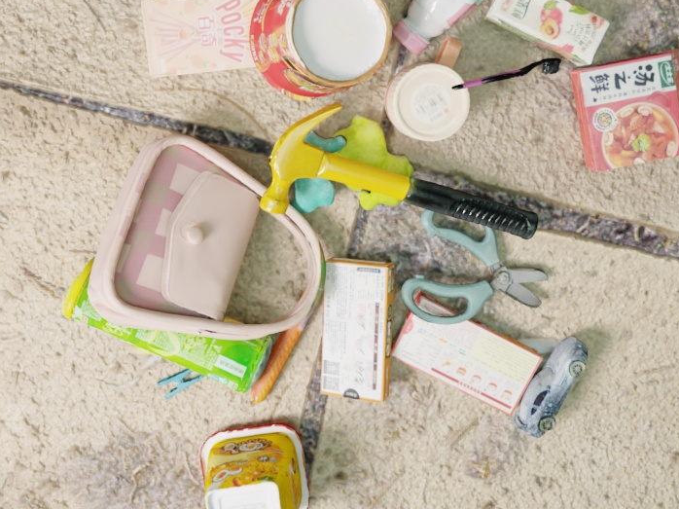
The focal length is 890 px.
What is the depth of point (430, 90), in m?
0.90
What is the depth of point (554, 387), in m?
0.98
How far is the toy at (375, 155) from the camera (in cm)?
97.9
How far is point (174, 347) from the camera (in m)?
0.93
